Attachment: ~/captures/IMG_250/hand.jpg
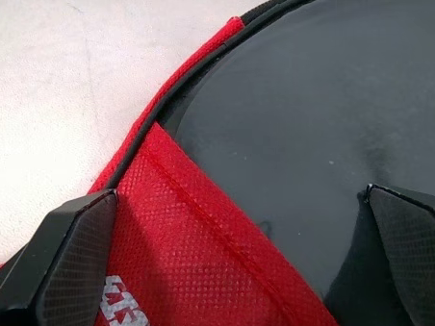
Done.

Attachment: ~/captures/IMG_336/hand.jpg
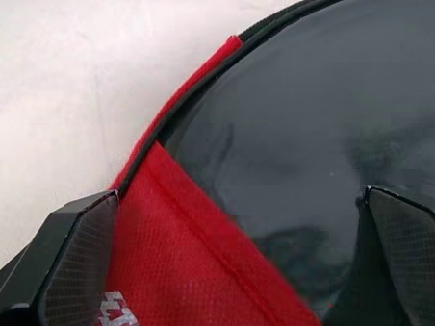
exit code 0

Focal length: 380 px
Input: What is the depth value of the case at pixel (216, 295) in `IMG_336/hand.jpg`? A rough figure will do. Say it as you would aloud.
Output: Nine centimetres
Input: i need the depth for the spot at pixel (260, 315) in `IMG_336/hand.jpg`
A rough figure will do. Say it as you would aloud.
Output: Nine centimetres
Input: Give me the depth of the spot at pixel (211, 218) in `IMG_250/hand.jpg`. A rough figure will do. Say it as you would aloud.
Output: Nine centimetres
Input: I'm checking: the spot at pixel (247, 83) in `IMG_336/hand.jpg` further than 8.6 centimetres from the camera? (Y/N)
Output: Y
